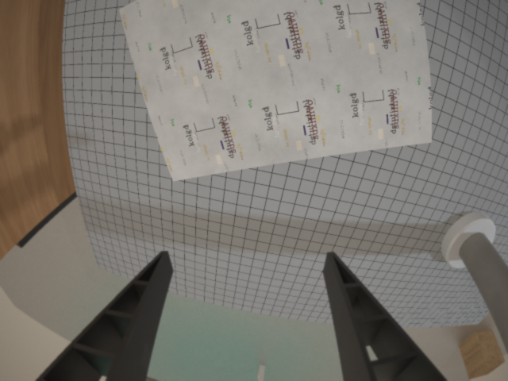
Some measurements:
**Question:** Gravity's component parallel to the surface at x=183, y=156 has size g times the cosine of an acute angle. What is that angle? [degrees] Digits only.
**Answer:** 90

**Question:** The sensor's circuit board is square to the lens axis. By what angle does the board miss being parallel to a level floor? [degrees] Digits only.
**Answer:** 30

